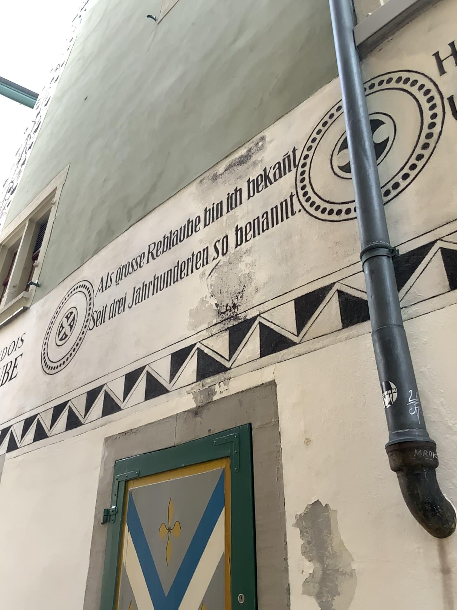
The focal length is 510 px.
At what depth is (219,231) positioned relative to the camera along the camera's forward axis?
2705 mm

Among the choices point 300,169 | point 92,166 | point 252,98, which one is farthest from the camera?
point 92,166

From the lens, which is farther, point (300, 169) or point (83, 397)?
point (83, 397)

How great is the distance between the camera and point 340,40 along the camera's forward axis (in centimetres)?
232

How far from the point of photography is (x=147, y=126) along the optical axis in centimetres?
417

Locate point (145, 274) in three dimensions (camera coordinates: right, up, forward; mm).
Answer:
(-503, 151, 3102)

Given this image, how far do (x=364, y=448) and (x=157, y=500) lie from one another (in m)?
1.07

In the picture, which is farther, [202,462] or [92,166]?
[92,166]

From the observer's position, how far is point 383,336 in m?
1.60

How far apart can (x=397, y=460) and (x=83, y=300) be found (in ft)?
8.91

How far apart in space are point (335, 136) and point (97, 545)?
2245 millimetres

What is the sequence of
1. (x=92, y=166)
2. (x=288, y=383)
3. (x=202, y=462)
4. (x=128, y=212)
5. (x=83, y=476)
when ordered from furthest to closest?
1. (x=92, y=166)
2. (x=128, y=212)
3. (x=83, y=476)
4. (x=202, y=462)
5. (x=288, y=383)

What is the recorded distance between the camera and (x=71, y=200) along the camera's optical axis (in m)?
4.99

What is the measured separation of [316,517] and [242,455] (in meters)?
0.42

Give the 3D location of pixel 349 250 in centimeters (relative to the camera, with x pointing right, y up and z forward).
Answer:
(48, 19, 198)

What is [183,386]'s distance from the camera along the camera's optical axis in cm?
244

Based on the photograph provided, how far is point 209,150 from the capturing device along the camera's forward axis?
312 centimetres

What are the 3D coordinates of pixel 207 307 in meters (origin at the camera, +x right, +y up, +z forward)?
(-0.10, -0.04, 2.53)

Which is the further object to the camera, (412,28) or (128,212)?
(128,212)

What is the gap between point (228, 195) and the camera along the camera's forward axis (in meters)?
2.76

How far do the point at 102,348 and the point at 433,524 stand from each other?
2274 millimetres

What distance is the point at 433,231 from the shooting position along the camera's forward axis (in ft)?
5.80

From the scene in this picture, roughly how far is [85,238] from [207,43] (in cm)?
180
